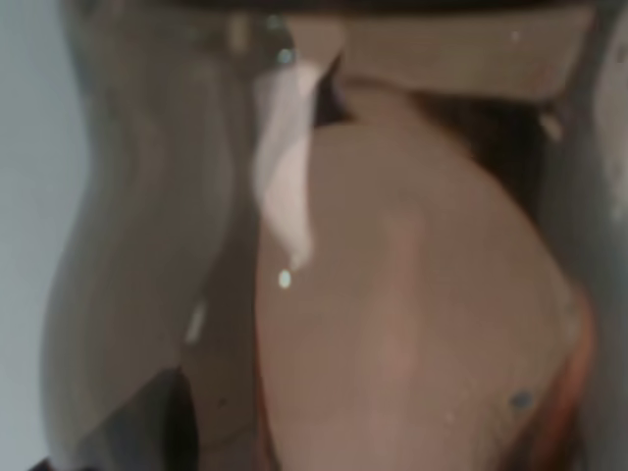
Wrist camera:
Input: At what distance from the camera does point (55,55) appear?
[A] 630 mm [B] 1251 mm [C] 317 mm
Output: [C]
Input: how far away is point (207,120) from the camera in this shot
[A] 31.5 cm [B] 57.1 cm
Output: [A]
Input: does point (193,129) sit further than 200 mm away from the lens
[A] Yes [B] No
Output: [A]
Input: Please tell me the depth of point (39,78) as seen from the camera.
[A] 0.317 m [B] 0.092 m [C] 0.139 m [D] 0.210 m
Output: [A]
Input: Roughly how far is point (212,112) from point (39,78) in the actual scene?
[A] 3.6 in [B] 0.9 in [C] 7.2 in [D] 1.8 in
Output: [A]
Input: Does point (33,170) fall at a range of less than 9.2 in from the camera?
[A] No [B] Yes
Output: [A]
